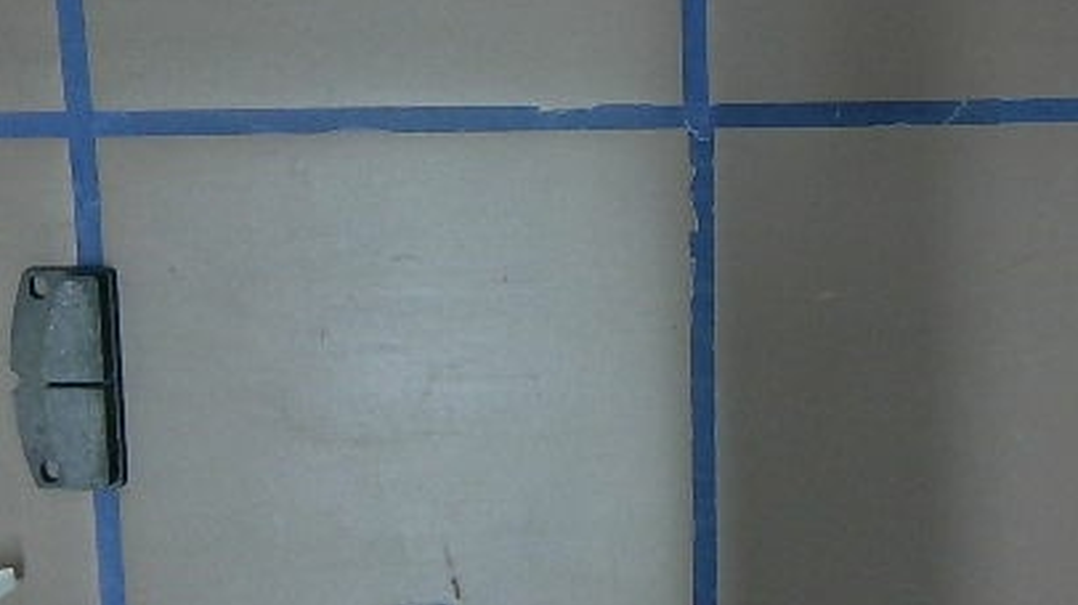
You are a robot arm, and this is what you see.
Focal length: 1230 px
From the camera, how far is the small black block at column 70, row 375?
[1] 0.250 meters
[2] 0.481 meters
[2]
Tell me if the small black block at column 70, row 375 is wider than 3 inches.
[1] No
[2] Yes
[1]
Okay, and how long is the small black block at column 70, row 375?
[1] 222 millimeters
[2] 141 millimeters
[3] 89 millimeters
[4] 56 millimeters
[3]
